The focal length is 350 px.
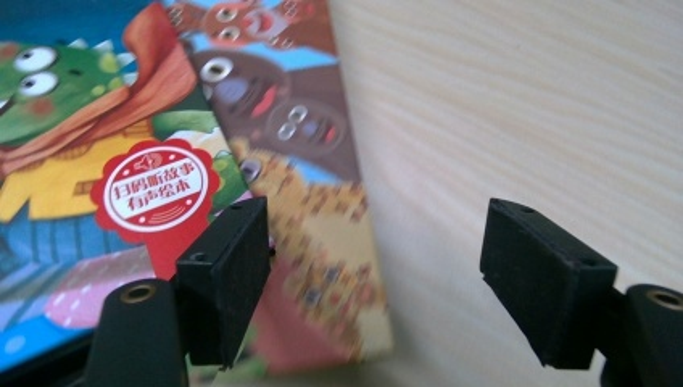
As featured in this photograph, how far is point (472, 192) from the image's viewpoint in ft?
0.535

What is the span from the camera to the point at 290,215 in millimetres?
118

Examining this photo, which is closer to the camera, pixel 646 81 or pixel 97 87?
pixel 97 87

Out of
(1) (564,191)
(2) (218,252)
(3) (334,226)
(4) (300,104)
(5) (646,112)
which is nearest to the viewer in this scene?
(2) (218,252)

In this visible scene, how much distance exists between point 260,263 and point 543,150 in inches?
6.23

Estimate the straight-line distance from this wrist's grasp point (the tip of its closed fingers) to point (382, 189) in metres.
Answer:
0.050

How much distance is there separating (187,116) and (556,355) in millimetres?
133

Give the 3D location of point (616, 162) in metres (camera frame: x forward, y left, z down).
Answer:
(0.178, -0.141, -0.016)

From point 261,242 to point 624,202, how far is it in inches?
6.88

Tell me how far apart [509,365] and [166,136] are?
15.1cm

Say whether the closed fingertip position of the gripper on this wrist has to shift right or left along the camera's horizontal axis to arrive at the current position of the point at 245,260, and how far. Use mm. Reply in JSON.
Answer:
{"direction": "left", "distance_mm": 29}

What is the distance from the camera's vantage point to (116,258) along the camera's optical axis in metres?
0.098

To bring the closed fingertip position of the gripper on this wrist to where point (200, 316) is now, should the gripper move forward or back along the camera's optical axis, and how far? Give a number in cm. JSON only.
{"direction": "back", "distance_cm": 4.8}

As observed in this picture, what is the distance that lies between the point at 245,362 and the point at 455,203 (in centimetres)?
10.9

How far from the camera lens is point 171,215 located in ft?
0.357

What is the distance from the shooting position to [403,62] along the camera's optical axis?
0.662 feet

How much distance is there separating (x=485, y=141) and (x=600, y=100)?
81mm

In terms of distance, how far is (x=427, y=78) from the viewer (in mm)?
197

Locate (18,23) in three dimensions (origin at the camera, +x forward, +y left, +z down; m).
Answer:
(0.146, 0.134, -0.071)

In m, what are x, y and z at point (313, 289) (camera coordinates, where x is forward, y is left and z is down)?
(0.107, 0.008, 0.029)

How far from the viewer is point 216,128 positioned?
0.428ft

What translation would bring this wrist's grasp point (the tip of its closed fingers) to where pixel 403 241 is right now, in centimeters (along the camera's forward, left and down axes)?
(3.7, -1.8, 1.4)

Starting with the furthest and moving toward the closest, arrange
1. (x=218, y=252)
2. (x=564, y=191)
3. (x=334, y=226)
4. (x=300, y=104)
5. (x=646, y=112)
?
(x=646, y=112), (x=564, y=191), (x=300, y=104), (x=334, y=226), (x=218, y=252)

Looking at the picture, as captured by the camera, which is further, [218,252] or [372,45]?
[372,45]

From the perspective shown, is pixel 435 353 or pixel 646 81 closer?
pixel 435 353

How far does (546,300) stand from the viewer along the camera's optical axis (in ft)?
0.231

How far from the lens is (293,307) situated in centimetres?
10.4
